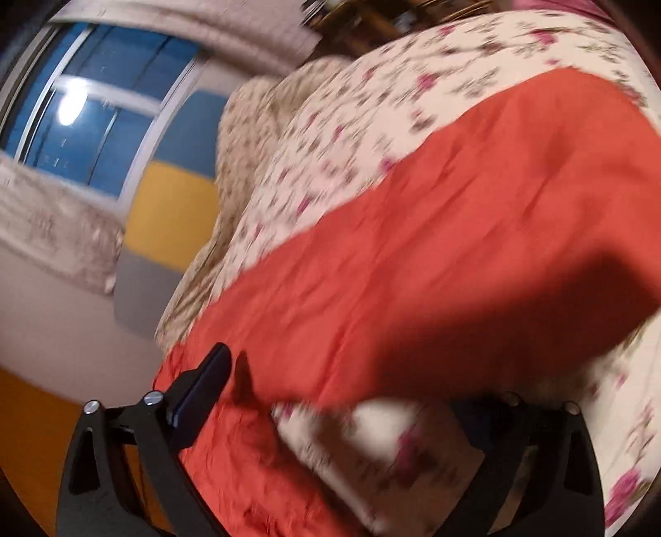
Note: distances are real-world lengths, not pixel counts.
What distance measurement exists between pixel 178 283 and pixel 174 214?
11.40 inches

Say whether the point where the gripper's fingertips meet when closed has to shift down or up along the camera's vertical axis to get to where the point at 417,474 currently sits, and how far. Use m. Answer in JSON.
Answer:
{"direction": "down", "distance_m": 0.080}

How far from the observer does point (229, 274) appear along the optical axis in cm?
44.7

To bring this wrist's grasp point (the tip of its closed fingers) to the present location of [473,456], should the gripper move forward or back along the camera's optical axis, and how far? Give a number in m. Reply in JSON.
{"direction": "back", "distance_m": 0.037}

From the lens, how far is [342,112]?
0.298 metres

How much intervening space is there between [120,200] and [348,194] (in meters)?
1.426

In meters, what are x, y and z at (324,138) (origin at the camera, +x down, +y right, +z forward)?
(-0.192, -0.008, 0.316)

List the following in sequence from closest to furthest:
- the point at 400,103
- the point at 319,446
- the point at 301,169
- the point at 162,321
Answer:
the point at 319,446 → the point at 400,103 → the point at 301,169 → the point at 162,321

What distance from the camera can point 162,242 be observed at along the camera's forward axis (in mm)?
884

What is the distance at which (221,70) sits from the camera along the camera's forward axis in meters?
0.919

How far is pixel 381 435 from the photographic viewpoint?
0.140 m

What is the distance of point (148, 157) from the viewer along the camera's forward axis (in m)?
0.984

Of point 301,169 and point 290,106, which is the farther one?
point 290,106

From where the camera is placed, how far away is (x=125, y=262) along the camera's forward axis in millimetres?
857

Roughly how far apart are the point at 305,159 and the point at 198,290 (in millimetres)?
822

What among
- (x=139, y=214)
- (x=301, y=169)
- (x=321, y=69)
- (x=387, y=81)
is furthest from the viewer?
(x=139, y=214)

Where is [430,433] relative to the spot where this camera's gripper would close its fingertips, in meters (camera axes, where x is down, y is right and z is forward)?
(0.052, 0.056, -0.013)

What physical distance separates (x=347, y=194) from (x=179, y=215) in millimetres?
912

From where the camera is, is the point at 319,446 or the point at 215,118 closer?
the point at 319,446

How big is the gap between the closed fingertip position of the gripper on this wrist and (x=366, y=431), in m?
0.076

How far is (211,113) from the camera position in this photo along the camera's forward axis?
32.51 inches

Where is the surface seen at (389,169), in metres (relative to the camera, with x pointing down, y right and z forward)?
(-0.092, 0.051, 0.200)

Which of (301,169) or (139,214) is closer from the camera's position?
(301,169)

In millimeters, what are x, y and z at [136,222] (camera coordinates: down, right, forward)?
(-235, -827, 833)

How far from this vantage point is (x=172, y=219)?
874 mm

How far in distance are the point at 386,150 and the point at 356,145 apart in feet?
0.178

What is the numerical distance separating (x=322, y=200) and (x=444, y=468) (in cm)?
26.9
